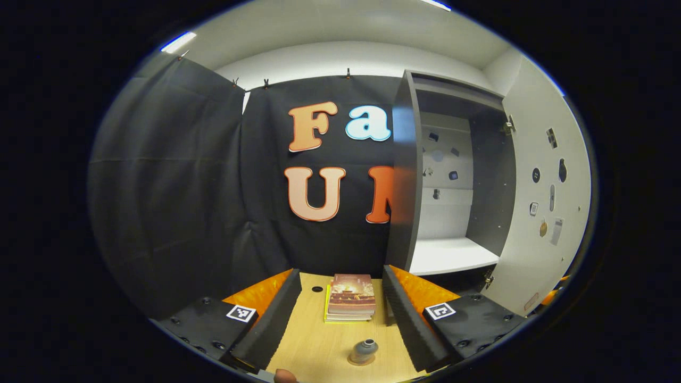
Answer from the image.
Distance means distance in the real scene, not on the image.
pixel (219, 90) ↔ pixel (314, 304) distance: 135.7 centimeters
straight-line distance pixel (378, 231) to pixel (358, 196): 23.0 centimeters
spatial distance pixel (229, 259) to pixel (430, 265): 95.5 centimeters
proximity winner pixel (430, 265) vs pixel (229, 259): pixel (430, 265)
